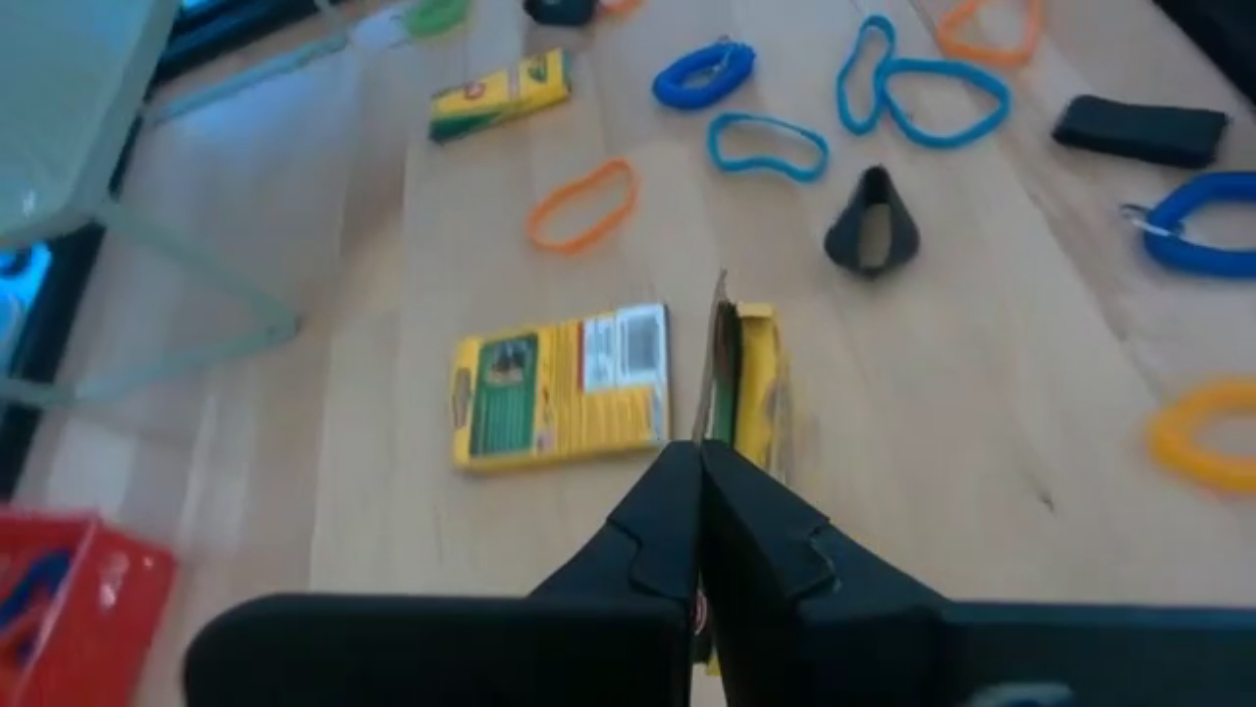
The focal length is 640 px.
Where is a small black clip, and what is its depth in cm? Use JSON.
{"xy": [874, 193], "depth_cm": 28.8}
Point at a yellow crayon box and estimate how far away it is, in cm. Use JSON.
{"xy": [507, 95], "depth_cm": 40.9}
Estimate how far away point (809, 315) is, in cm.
29.1
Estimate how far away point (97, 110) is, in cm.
30.3
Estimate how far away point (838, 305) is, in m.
0.288
